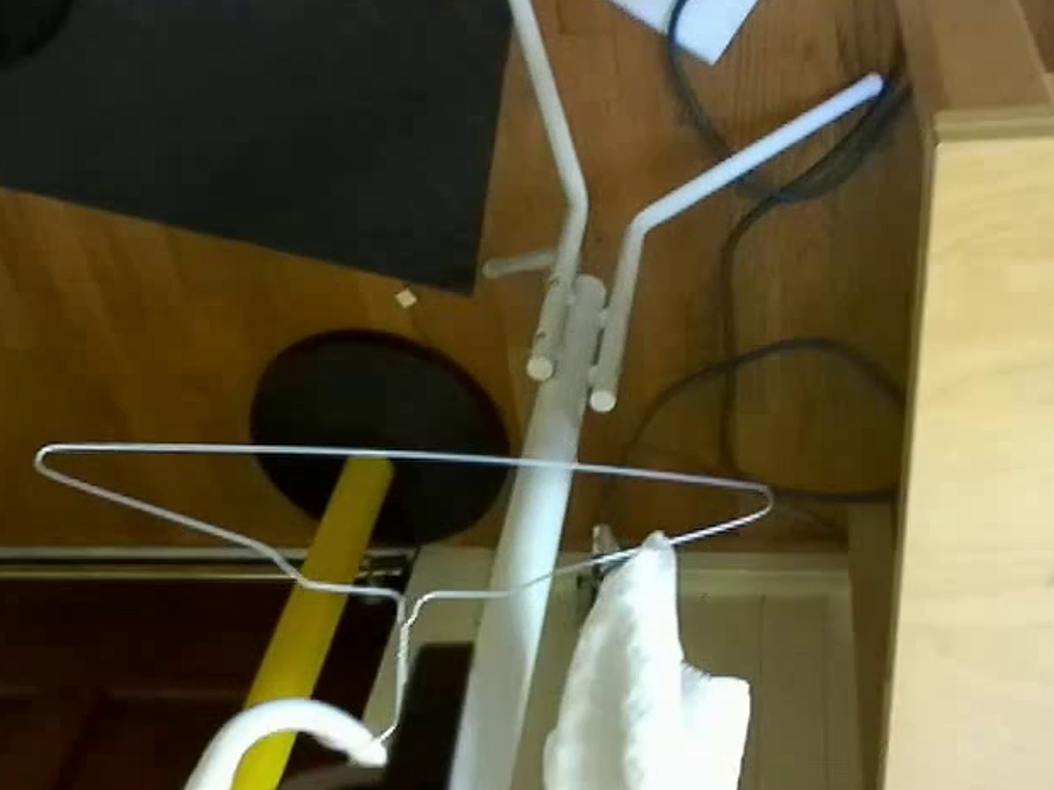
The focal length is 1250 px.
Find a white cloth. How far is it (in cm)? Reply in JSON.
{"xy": [655, 716], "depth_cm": 60.7}
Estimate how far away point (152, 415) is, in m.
1.698
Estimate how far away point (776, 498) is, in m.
1.653
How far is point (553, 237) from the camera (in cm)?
144.1
